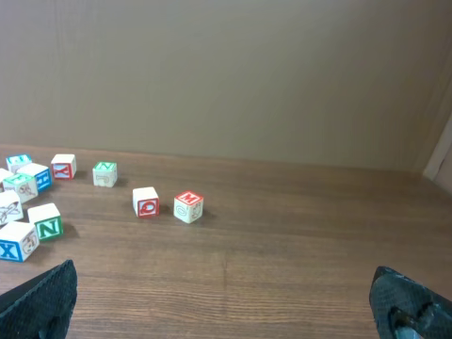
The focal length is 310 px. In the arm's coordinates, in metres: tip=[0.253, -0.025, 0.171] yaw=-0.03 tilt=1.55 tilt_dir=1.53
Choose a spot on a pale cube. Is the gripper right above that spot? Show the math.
Pale cube: at (14, 239)
Going straight down, the gripper lands: below the image
Error right in the image ≈ -0.203 m
Error up in the image ≈ 0.183 m
Image right, in the arm's axes = (cos(yaw), sin(yaw)) = (cos(-0.03), sin(-0.03)) = (1.000, -0.030)
Image up, in the arm's axes = (-sin(yaw), cos(yaw)) = (0.030, 1.000)
Move = error right × image right + error up × image up = -0.203 × (1.000, -0.030) + 0.183 × (0.030, 1.000) = (-0.198, 0.189) m
New position = tip + move = (0.253, -0.025) + (-0.198, 0.189) = (0.055, 0.164) m
Distance to move = √((-0.198)² + 0.189²) = 0.274 m
Lined up (within 0.02 m)? 0.274 ≥ 0.02, so no
